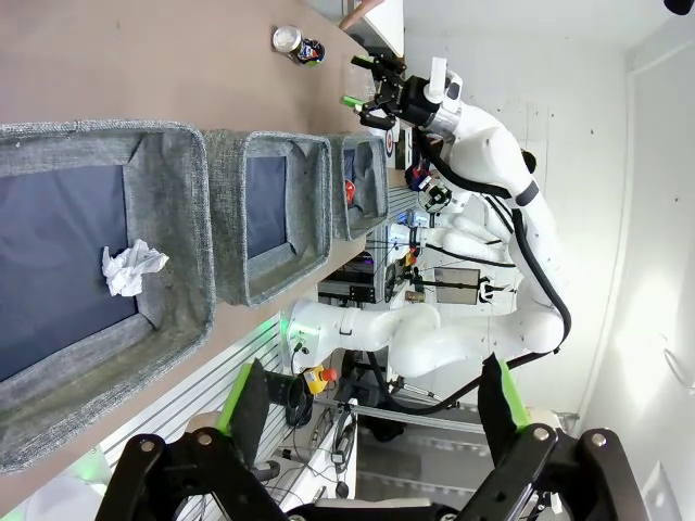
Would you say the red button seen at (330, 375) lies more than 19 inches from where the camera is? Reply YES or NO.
YES

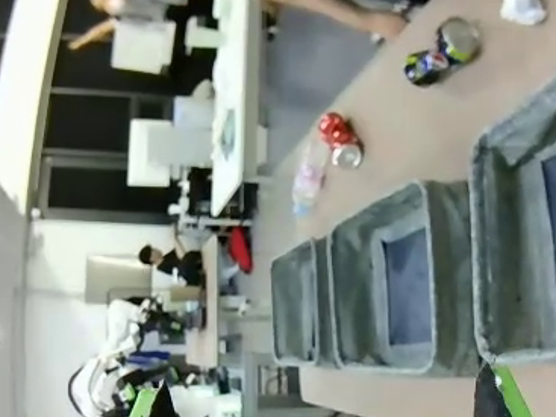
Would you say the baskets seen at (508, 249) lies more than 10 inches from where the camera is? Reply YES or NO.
YES

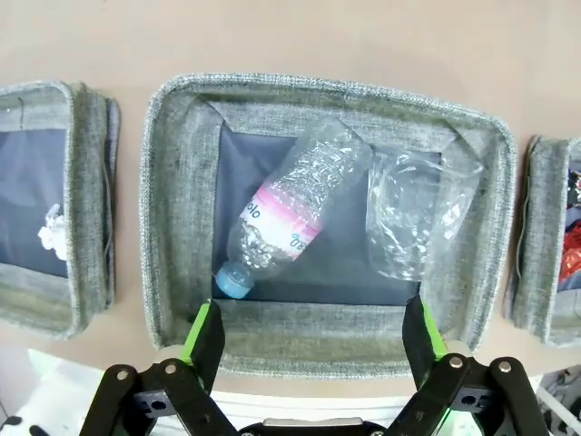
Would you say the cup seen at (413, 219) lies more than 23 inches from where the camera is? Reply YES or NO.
NO

